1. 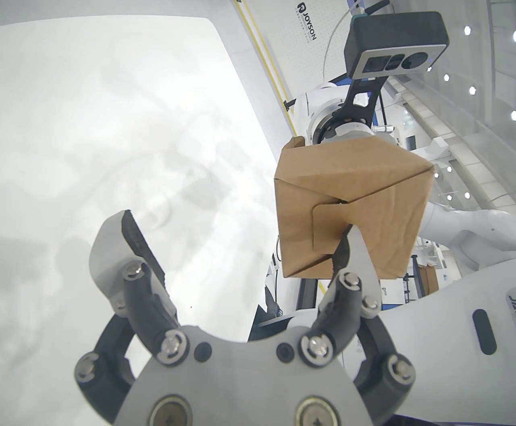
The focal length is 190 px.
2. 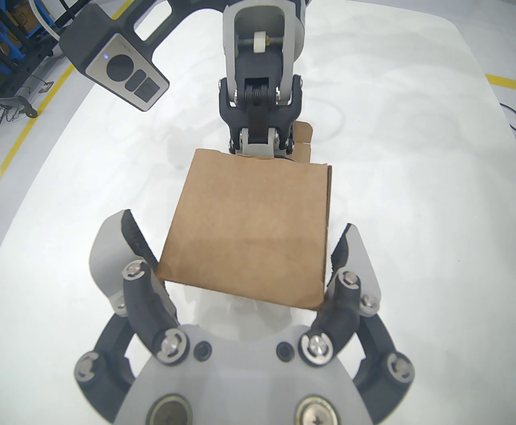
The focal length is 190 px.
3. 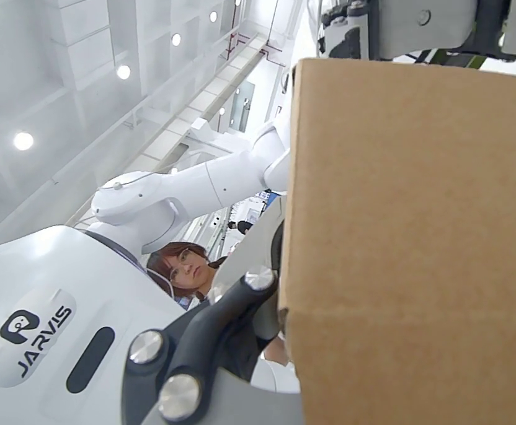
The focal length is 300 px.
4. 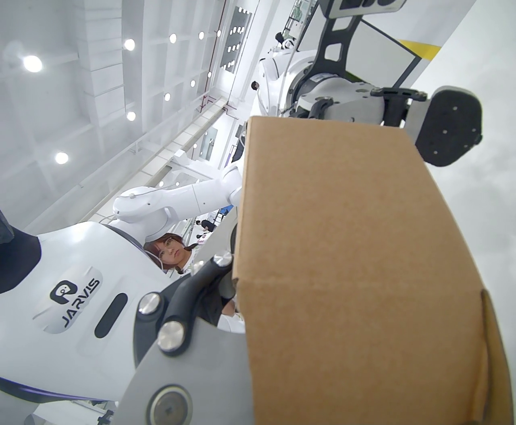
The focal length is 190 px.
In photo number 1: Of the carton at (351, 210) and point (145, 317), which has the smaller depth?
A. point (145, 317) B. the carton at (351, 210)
A. point (145, 317)
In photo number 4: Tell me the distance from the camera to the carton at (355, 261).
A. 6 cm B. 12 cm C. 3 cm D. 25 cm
A. 6 cm
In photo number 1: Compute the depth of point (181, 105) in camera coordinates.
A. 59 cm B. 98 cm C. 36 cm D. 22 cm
C. 36 cm
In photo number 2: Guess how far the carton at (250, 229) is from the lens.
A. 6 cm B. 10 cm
B. 10 cm
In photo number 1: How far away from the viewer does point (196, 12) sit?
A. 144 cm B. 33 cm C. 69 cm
A. 144 cm
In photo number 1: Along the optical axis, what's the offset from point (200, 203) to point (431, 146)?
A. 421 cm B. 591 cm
A. 421 cm
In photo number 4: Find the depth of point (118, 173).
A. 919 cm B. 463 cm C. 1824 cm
B. 463 cm
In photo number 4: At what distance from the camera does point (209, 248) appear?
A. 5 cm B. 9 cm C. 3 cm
B. 9 cm
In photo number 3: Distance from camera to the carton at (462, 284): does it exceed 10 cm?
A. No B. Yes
A. No
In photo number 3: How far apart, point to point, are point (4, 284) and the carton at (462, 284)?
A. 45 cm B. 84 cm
A. 45 cm
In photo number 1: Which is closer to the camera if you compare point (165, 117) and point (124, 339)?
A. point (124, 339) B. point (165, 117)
A. point (124, 339)
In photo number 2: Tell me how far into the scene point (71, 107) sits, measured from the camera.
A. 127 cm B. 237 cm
A. 127 cm
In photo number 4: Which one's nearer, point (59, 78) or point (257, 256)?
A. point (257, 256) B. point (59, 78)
A. point (257, 256)
